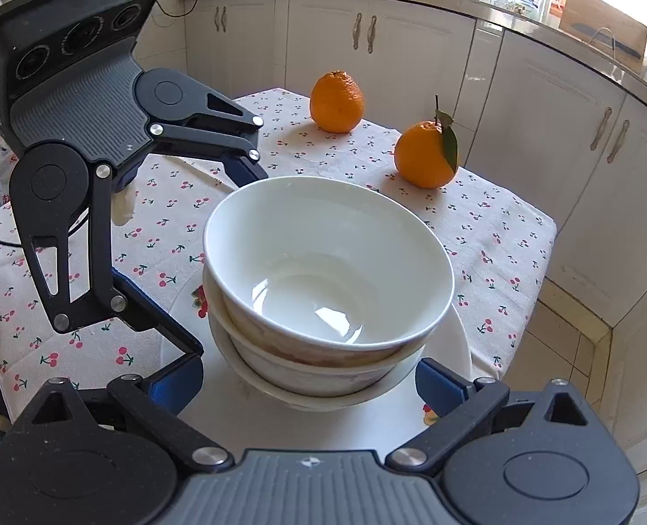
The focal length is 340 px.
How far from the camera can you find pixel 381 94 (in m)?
1.082

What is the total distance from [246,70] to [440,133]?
4.730ft

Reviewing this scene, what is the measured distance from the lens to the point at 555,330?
37.24 inches

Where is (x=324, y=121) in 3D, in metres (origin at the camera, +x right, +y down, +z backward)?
(0.003, -0.207, -0.466)

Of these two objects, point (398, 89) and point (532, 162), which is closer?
point (532, 162)

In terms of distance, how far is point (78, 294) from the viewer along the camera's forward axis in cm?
23.3

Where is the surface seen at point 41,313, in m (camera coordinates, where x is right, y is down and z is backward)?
(-0.244, 0.041, -0.214)

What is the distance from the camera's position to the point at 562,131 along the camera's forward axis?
2.391 ft

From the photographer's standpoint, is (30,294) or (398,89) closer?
(30,294)

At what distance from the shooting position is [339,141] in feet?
1.519

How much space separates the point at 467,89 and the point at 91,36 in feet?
3.402

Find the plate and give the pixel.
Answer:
(452, 346)

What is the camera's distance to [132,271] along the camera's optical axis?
26.1 centimetres

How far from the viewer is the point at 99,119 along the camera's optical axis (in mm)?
131

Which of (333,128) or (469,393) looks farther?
(333,128)

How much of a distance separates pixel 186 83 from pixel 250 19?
1.487 m

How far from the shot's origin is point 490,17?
2.173 feet

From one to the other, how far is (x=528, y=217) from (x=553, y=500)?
443 mm
